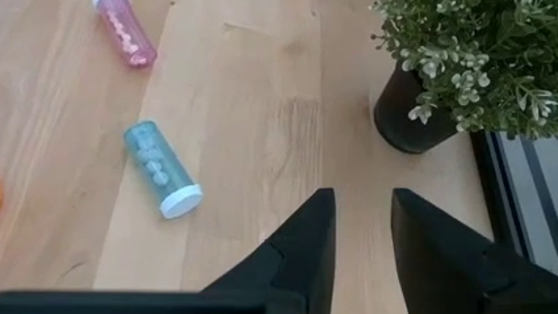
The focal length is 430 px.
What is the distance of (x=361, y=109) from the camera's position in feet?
1.24

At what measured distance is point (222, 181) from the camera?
304 millimetres

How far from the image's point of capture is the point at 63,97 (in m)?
0.30

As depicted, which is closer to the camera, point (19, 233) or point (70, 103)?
point (19, 233)

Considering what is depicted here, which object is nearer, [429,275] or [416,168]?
[429,275]

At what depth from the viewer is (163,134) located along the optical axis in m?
0.31

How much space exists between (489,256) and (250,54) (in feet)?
1.07

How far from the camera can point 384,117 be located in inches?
14.18

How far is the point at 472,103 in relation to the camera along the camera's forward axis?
242 mm

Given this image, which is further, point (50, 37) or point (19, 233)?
point (50, 37)

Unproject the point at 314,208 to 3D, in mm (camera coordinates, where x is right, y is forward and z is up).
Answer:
(8, 92, -11)

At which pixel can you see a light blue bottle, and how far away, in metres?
(162, 167), 0.276 metres

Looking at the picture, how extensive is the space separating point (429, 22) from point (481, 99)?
0.06 metres

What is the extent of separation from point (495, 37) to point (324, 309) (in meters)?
0.22

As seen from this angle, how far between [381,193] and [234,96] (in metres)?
0.14

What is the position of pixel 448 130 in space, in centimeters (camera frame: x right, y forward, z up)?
(13.5, 32.5, 2.1)

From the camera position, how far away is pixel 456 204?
35.7cm

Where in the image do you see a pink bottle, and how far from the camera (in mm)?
(125, 26), 329 mm

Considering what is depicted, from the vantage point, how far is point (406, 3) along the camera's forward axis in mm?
253
